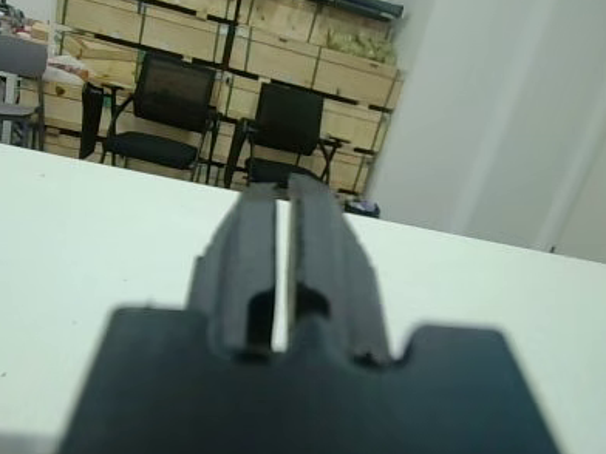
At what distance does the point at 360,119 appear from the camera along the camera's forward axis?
2731 mm

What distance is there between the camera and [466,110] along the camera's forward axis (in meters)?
2.71

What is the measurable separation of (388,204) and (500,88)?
900 millimetres

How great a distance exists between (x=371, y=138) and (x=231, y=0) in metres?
1.10

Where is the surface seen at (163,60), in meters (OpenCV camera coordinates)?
(-0.703, -0.836, 2.267)

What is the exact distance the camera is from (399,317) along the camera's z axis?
41.6 centimetres

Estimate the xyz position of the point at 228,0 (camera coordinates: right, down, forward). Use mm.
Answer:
(-411, -1238, 2488)

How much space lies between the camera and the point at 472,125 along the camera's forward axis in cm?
273.5

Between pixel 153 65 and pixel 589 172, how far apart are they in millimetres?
2484

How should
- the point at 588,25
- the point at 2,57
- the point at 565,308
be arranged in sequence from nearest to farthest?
the point at 565,308
the point at 2,57
the point at 588,25

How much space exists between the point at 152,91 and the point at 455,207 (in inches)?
73.87

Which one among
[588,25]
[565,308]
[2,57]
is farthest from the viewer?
[588,25]

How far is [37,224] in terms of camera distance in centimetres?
40.5

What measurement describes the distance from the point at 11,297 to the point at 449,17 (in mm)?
2764

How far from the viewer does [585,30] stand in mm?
2624

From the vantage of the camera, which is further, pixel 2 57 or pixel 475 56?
pixel 475 56

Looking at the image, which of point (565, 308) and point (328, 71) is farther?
point (328, 71)

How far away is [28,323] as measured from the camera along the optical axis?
0.28 meters

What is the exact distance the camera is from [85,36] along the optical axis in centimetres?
244.2

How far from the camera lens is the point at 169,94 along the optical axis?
7.547ft

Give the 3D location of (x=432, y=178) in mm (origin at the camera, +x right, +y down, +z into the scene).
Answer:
(775, -293, 2802)

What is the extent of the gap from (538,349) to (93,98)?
85.61 inches

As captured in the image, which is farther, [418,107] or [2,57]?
[418,107]
